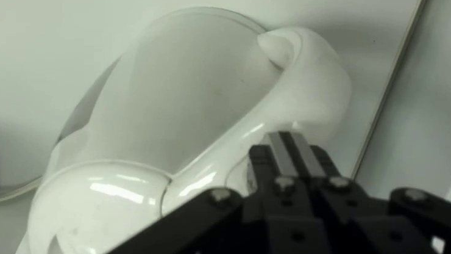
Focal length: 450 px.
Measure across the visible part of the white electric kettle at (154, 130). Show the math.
Actual size ~ 15.3 cm
Edge pixels: (37, 189), (328, 43)
Size in the image = sqrt((328 - 37)**2 + (189 - 43)**2) = 326 px
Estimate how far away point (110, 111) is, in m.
0.222
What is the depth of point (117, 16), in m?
0.402
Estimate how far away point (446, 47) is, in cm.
30.4
